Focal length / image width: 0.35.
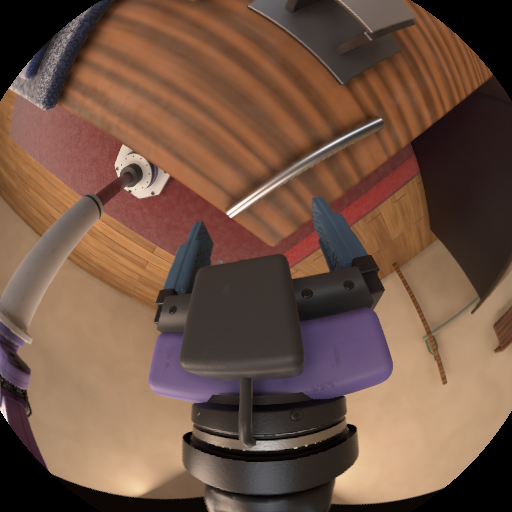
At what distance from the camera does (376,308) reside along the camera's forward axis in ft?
4.914

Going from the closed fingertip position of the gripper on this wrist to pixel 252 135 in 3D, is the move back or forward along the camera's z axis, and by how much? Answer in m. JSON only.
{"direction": "forward", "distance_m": 0.036}

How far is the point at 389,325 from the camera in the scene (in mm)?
1300

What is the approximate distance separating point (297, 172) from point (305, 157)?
0.075 feet

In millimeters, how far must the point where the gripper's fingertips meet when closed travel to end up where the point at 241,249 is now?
1097

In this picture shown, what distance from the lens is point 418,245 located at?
1260 millimetres

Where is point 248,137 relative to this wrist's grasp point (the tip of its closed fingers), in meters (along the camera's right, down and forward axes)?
(-0.012, -0.119, 0.038)

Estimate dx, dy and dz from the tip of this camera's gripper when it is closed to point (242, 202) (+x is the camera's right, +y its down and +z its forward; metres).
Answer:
(-0.021, -0.043, 0.085)

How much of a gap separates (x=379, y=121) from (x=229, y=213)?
0.251m

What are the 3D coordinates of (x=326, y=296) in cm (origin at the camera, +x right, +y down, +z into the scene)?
(2.7, 1.6, 6.5)

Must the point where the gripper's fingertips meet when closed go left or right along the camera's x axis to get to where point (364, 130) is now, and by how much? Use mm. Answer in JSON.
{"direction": "right", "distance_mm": 136}

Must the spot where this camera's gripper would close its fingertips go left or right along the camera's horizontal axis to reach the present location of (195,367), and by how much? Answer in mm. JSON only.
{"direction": "left", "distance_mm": 17}

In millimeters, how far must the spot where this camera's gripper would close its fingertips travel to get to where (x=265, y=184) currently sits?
94

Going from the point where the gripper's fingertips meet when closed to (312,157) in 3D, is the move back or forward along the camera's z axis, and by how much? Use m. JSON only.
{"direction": "forward", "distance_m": 0.039}

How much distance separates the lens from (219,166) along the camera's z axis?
220mm

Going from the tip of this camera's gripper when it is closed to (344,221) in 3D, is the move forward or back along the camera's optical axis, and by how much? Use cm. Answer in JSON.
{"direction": "back", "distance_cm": 4.8}

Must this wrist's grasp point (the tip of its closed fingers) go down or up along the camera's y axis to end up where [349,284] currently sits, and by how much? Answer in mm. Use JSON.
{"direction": "down", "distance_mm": 42}

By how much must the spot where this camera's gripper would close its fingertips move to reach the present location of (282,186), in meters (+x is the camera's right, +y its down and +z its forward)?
(0.035, -0.069, 0.088)

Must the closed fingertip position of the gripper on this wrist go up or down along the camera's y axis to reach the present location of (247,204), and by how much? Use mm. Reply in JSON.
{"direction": "up", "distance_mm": 41}
